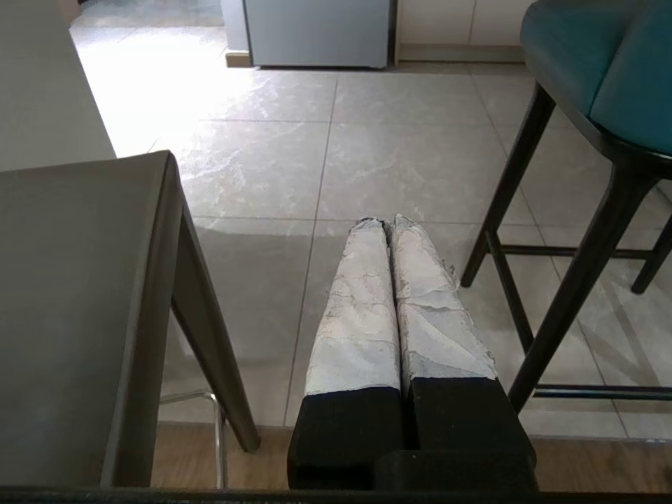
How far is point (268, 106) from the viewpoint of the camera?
1844 millimetres

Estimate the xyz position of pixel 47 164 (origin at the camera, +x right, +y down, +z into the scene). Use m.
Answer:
(-0.595, -0.180, 0.945)

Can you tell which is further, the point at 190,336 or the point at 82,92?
the point at 82,92

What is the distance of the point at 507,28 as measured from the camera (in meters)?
2.071

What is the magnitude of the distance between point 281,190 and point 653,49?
1.104 metres

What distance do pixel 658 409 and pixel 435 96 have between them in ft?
4.706

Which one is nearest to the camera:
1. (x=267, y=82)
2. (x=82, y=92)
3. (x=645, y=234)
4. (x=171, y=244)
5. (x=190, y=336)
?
(x=171, y=244)

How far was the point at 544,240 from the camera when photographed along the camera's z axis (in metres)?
1.209

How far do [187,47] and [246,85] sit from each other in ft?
2.145

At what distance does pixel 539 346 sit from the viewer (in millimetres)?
664

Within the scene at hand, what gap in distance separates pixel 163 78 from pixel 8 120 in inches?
54.95

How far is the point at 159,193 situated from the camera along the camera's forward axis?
1.143 feet

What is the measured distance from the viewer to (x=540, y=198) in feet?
4.460

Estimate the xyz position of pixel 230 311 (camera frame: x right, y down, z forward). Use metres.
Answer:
(-0.239, 0.136, 1.036)

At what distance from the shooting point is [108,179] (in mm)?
359

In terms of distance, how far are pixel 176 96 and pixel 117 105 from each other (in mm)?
233

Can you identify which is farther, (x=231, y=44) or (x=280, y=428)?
(x=231, y=44)

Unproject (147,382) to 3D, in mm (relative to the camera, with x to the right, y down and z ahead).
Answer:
(-100, 69, 241)

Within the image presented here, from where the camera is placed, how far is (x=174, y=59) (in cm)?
226.9

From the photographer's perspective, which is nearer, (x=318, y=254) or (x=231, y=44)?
(x=318, y=254)

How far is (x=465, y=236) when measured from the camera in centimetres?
122.5

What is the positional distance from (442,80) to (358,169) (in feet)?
2.743

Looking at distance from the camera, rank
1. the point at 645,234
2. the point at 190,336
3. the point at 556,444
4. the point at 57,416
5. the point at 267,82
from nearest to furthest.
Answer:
the point at 57,416, the point at 190,336, the point at 556,444, the point at 645,234, the point at 267,82
